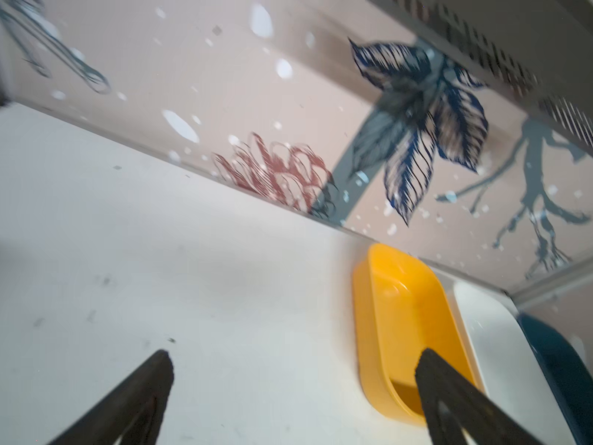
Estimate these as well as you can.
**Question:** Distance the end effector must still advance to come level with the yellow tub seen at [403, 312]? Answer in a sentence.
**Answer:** Along the tool axis, the yellow tub sits beyond the tool tip by 269 mm.

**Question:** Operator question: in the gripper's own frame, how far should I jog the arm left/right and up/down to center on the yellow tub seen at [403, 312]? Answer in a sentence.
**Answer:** To center the yellow tub seen at [403, 312] on the tool axis, the gripper moves 206 mm to the right and 261 mm down.

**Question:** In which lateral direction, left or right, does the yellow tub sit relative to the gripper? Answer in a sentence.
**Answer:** Measured against the claw, the yellow tub lies right.

